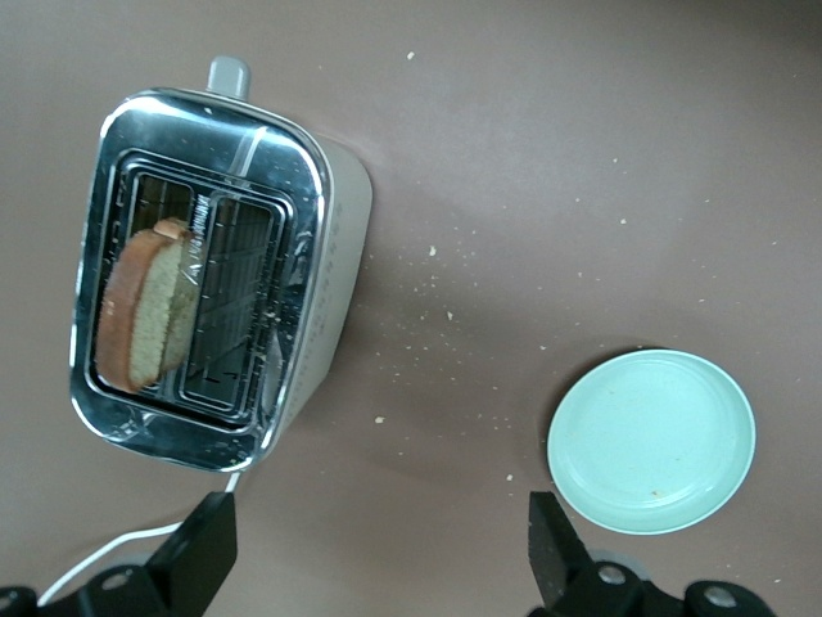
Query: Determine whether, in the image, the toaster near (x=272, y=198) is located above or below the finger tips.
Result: The toaster near (x=272, y=198) appears above the finger tips in the image.
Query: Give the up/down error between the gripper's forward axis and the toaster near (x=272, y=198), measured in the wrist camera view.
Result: Move 12.0 cm up.
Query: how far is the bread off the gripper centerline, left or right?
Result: Best guess: 14.4 cm left.
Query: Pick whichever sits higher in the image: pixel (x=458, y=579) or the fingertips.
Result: In the image, the fingertips appear higher than pixel (x=458, y=579).
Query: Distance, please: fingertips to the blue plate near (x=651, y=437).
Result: Roughly 42.6 cm.
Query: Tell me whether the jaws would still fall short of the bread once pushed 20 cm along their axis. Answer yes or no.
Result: no
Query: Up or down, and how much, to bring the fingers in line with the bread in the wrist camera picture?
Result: Go 6.0 cm up.
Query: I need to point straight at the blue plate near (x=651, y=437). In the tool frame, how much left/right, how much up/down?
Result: You'd move 25.0 cm right and 9.3 cm down.
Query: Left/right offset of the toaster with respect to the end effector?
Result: Approximately 7.7 cm left.
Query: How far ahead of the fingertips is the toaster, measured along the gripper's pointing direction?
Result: 14.9 cm from the fingertips.
